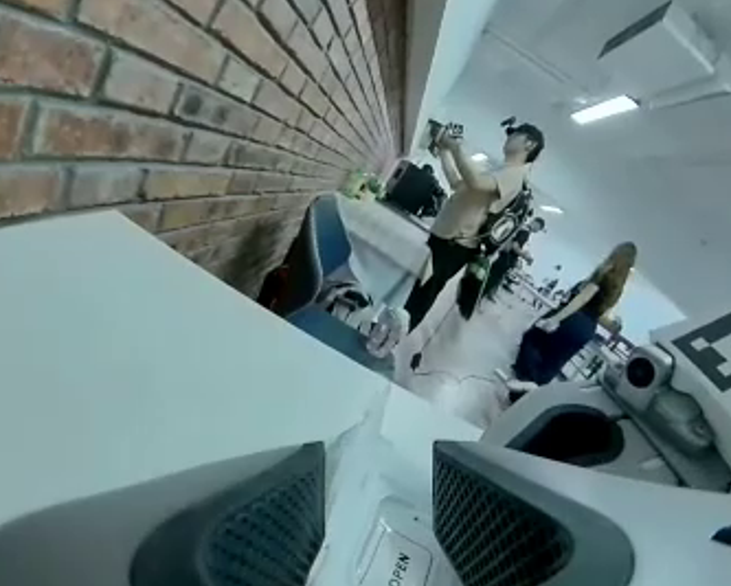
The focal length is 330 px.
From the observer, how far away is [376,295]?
6.201 feet

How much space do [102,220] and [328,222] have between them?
0.707 meters

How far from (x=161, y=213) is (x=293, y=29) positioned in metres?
0.383

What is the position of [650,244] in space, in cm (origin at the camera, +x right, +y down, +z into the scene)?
(373.6, -62.4, 351.3)

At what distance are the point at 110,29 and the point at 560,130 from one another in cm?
480.5

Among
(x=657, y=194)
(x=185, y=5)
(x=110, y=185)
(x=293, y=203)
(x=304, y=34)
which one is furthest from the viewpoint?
(x=657, y=194)

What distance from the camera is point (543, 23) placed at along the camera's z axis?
2.328m

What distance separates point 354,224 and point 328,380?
5.011ft

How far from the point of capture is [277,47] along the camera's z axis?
47.7 centimetres

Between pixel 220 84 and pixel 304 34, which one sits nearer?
pixel 220 84

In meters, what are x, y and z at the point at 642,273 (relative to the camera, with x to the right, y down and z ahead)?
(3.715, -0.254, 3.678)

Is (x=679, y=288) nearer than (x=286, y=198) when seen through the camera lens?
No

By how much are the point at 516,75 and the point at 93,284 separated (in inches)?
178.74

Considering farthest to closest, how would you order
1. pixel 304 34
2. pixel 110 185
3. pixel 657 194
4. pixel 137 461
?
1. pixel 657 194
2. pixel 304 34
3. pixel 110 185
4. pixel 137 461

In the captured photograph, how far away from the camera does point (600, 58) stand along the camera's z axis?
6.680 feet

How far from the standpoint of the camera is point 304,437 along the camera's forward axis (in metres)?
0.257

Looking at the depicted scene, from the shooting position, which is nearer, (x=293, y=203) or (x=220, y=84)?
(x=220, y=84)

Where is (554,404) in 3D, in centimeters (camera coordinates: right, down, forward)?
(11.1, 6.7, 17.4)

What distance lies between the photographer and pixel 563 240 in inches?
163.69

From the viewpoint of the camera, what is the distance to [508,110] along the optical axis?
12.556ft

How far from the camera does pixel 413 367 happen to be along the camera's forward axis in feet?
6.894

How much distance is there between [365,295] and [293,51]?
52.06 inches

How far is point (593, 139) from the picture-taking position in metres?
3.540
